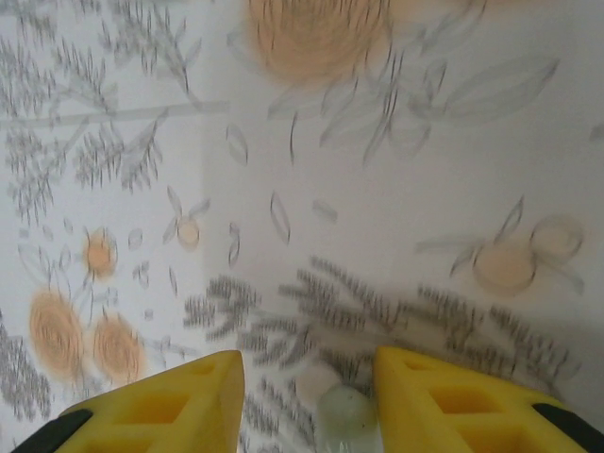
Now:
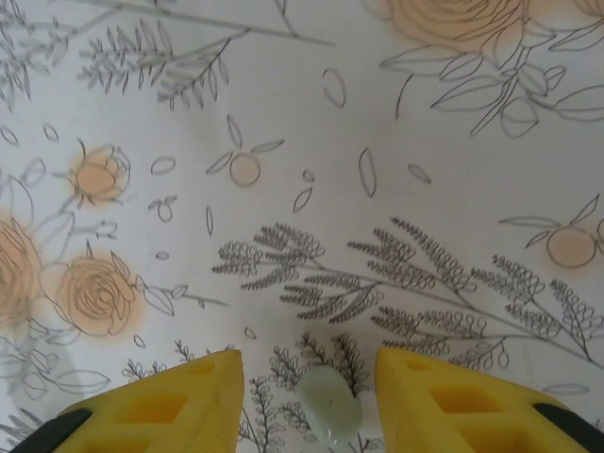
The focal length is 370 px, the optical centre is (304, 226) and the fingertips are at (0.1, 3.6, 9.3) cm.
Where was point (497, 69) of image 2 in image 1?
[375, 83]
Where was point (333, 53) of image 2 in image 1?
[229, 111]
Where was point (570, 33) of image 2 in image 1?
[440, 22]
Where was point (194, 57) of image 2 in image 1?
[137, 142]
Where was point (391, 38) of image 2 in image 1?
[271, 82]
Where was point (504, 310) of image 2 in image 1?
[444, 345]
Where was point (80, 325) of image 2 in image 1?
[111, 375]
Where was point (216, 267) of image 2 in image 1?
[186, 320]
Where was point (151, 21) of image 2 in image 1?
[106, 123]
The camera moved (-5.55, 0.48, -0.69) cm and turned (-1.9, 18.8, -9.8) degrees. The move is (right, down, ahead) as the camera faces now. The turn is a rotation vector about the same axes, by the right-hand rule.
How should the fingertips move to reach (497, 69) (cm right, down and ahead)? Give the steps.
Same point in image 1: (375, 83)
Lens distortion: small
Without the rotation = (375, 83) rotated by (1.9, -18.8, 9.8) degrees = (277, 75)
Parallax in x = 277 - 497 = -220 px
Pixels from centre = 277 - 304 = -27 px
Depth = (focal length * move right - pixels from centre * move ahead) / parallax = (370 * (-5.55) - (-27) * (-0.69)) / (-220) = (-2053.5 - 18.63) / (-220) = -2072.13 / (-220) = 9.4 cm
Right of the camera = (x - centre x) * depth / focal length = (497 - 304) * 9.4 / 370 = 4.9 cm
Down from the camera = (y - centre y) * depth / focal length = (69 - 226) * 9.4 / 370 = -4.0 cm
From the fingertips = (right, down, depth) - fingertips = (4.9, -4.0, 9.4) - (0.1, 3.6, 9.3) = (4.8, -7.6, 0.1) cm
Would closing now pinch that exact spot? no
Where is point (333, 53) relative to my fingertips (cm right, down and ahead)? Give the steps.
Same point in image 1: (229, 111)
Lens distortion: small
Without the rotation = (229, 111) rotated by (1.9, -18.8, 9.8) degrees = (113, 58)
Parallax in x = 113 - 333 = -220 px
Pixels from centre = 113 - 304 = -191 px
Depth = (focal length * move right - pixels from centre * move ahead) / parallax = (370 * (-5.55) - (-191) * (-0.69)) / (-220) = (-2053.5 - 131.79) / (-220) = -2185.29 / (-220) = 9.9 cm
Right of the camera = (x - centre x) * depth / focal length = (333 - 304) * 9.9 / 370 = 0.8 cm
Down from the camera = (y - centre y) * depth / focal length = (53 - 226) * 9.9 / 370 = -4.6 cm
From the fingertips = (right, down, depth) - fingertips = (0.8, -4.6, 9.9) - (0.1, 3.6, 9.3) = (0.7, -8.2, 0.6) cm
Would closing now pinch that exact spot? no
